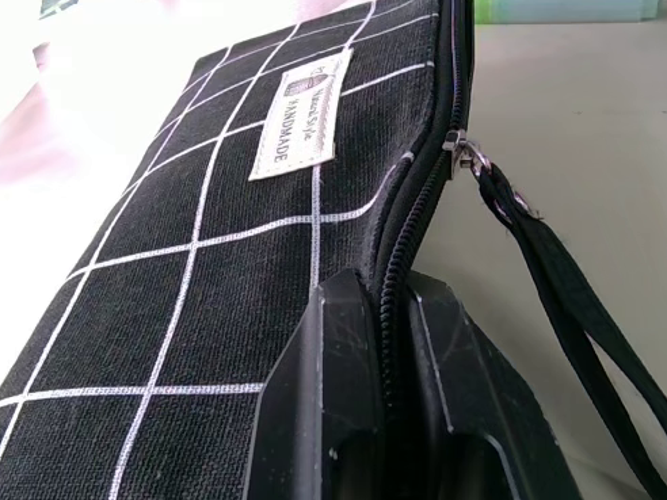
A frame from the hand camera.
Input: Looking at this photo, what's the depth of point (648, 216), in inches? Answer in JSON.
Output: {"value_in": 5.6}
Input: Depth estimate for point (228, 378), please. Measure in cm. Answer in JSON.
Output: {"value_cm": 10.7}
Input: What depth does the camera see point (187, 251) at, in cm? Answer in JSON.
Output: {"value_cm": 14.2}
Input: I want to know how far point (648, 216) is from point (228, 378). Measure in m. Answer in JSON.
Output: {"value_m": 0.117}
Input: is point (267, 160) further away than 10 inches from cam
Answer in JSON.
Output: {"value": false}
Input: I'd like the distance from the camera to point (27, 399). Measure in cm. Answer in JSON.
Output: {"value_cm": 12.9}
